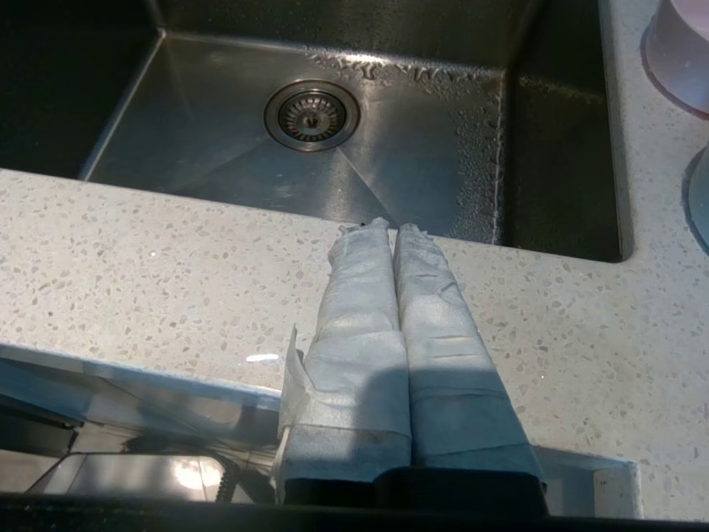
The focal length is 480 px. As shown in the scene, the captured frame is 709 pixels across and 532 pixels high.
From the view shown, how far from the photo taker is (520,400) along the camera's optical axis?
0.701ft

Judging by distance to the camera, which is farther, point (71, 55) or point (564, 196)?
point (71, 55)

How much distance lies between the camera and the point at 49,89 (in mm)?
469

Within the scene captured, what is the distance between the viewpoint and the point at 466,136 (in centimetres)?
53.5

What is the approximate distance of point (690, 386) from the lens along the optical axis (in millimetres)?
218

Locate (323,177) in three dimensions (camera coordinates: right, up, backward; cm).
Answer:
(-3.4, 9.5, -50.8)

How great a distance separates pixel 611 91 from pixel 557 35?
0.150 meters

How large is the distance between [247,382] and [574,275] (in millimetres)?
172

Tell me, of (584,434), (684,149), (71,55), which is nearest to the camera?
(584,434)

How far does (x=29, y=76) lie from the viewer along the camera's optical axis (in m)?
0.444

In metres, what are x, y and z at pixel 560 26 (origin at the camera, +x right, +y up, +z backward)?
(0.184, 0.213, -0.423)

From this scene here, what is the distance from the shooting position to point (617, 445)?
20.5 centimetres

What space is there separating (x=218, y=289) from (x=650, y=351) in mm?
207

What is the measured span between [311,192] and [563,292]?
31.7 cm

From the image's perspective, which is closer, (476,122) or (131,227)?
(131,227)

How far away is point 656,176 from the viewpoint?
278 mm

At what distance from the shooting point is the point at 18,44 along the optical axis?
43.0 cm

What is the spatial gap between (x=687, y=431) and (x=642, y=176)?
144 mm

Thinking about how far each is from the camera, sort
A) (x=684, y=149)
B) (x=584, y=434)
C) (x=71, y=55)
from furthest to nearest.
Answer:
(x=71, y=55), (x=684, y=149), (x=584, y=434)

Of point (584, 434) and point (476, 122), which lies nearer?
point (584, 434)

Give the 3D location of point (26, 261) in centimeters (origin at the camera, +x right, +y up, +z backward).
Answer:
(-16.3, 0.2, -22.9)

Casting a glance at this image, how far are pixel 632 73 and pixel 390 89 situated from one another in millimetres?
303

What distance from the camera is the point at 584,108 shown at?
0.346 meters
